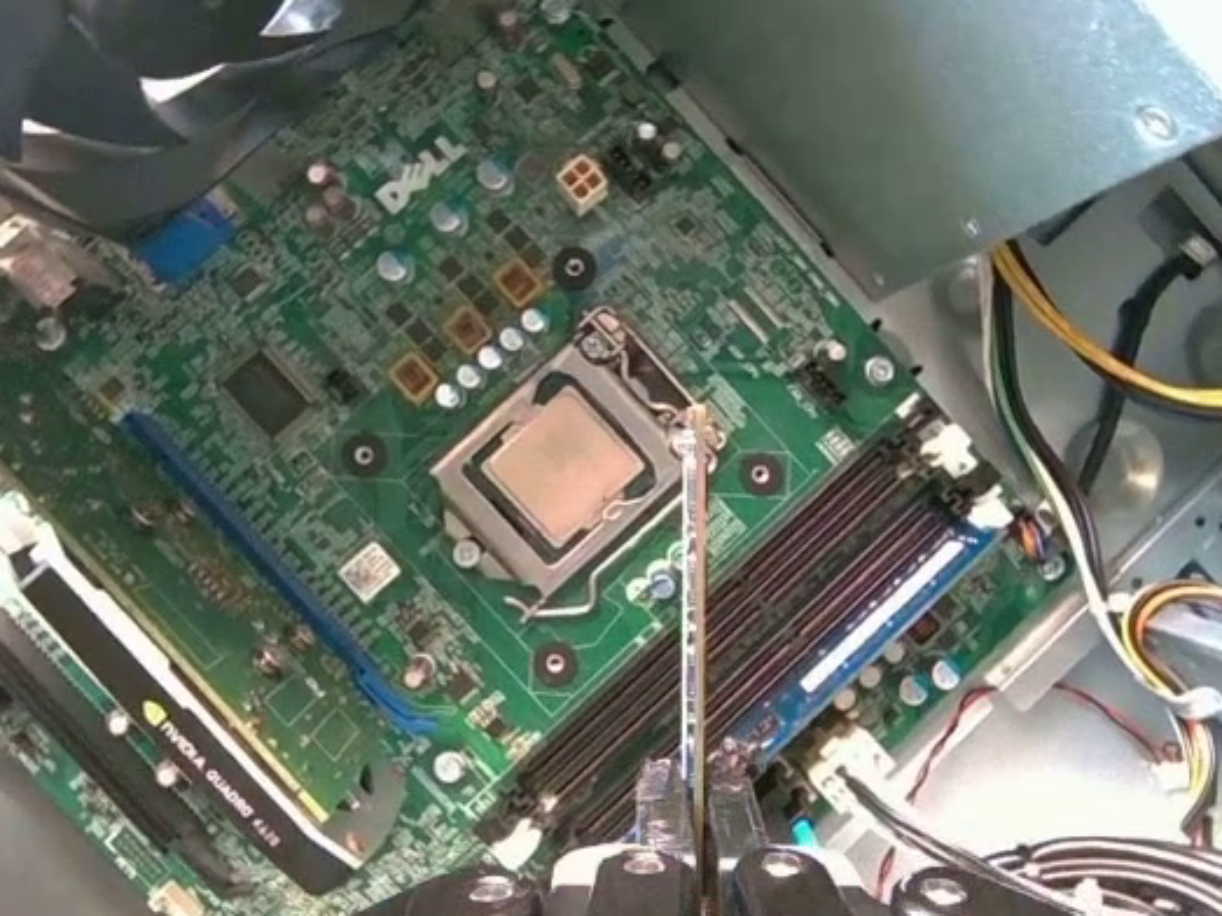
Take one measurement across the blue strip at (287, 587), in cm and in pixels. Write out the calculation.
Actual span ≈ 10.9 cm
Endpoints: (130, 414), (420, 732)
Span in pixels = sqrt((420 - 130)^2 + (732 - 414)^2) = 430 px
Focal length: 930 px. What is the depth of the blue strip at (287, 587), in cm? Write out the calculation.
Distance = focal length * actual span / span in pixels = 930 * 10.9 / 430 = 23.6 cm
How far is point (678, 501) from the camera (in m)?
0.248
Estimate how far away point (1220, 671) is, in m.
0.218
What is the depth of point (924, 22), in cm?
15.4
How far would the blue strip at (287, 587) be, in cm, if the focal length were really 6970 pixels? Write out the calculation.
Distance = focal length * actual span / span in pixels = 6970 * 10.9 / 430 = 176.7 cm
